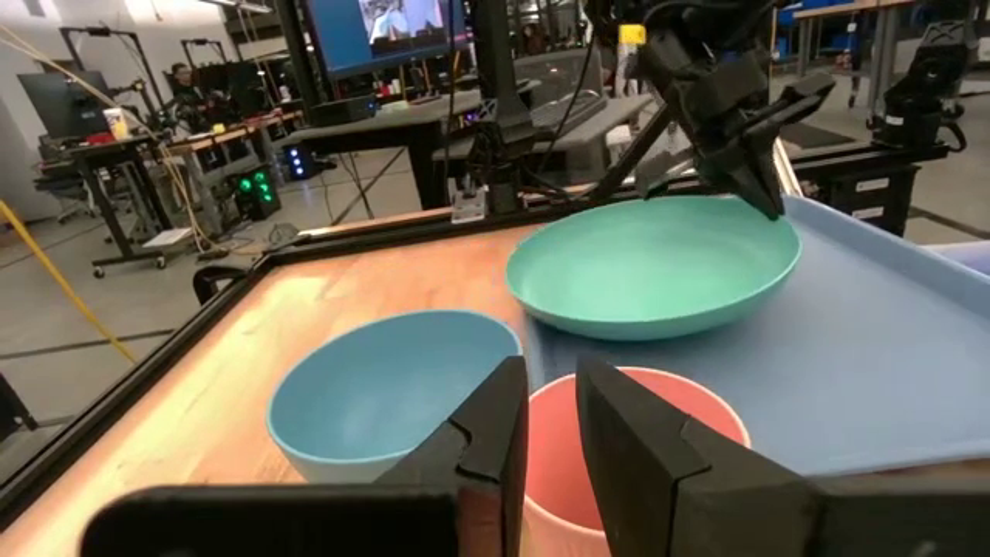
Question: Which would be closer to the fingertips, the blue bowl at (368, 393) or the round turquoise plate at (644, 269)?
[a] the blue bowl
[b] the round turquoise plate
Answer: a

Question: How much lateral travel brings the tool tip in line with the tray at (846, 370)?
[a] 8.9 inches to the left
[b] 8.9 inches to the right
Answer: b

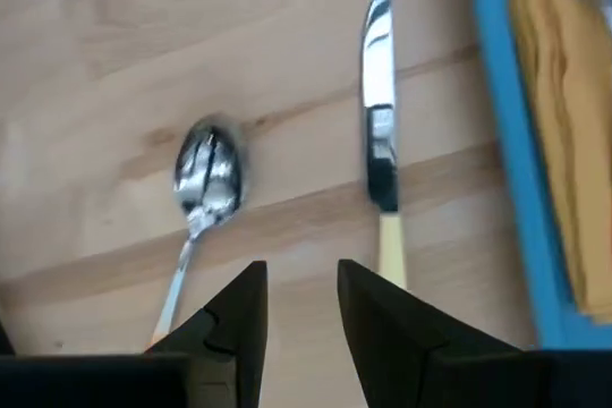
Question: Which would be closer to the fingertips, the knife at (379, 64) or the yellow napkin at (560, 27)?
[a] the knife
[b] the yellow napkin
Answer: a

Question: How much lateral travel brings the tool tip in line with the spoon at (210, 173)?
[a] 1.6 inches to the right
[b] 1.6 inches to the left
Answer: b

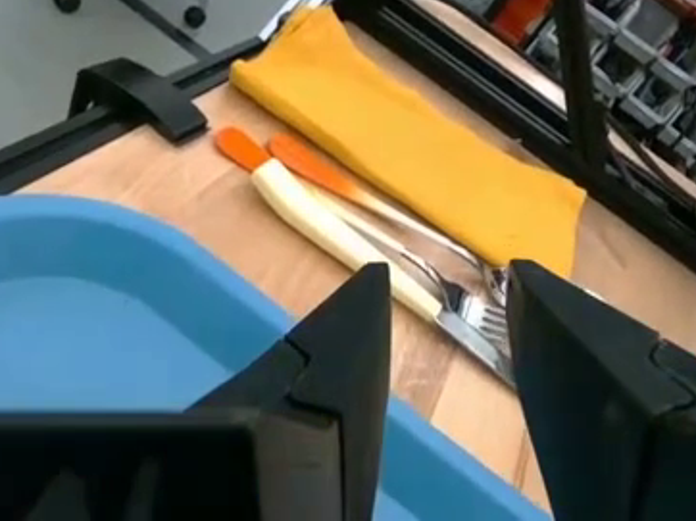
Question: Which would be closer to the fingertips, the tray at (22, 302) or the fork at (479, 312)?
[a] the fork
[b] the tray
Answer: b

